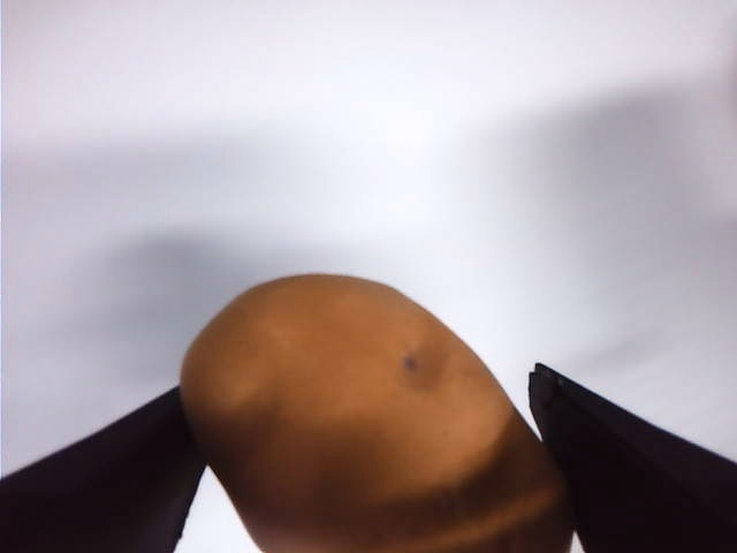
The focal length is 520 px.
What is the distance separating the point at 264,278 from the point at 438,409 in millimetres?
189

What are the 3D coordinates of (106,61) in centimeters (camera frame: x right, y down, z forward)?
(-13.6, -10.8, 26.4)

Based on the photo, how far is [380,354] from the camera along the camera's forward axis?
4.01 inches

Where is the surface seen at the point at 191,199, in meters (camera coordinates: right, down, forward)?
(-0.095, -0.040, 0.268)

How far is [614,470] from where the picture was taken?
98 millimetres

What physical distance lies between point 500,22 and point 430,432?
0.988 feet

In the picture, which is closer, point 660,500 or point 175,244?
point 660,500

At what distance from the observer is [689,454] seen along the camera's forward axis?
0.09m

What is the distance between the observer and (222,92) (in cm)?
27.9

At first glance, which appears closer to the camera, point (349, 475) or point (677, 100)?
point (349, 475)

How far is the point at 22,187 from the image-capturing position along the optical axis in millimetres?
248

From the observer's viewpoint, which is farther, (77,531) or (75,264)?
(75,264)

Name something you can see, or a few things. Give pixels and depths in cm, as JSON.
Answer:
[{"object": "potato", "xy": [369, 419], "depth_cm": 9.4}]

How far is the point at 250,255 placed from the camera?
273 millimetres

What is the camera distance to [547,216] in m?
0.31

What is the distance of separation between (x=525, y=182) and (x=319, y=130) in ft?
0.41

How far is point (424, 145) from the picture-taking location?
1.006 ft

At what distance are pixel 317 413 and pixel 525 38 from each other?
30.4 cm
